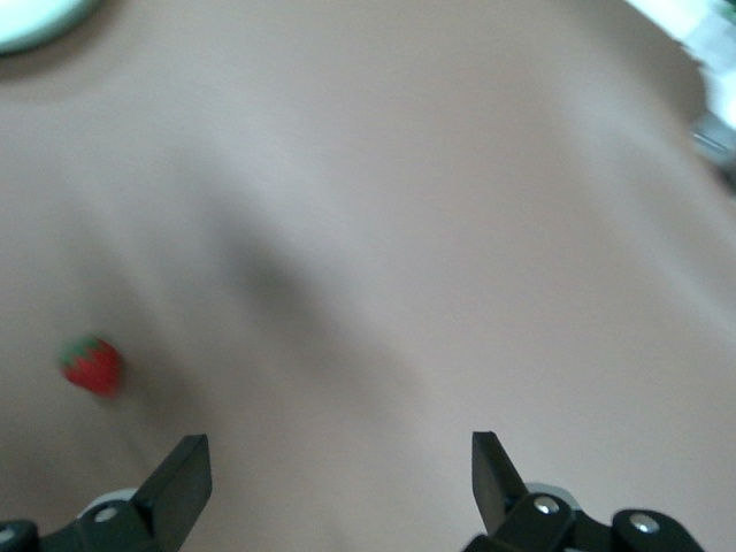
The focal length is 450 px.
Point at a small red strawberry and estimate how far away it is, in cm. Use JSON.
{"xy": [90, 361], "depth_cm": 27.5}
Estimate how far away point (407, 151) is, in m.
0.32
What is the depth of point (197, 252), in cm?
30.6
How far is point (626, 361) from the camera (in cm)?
27.7
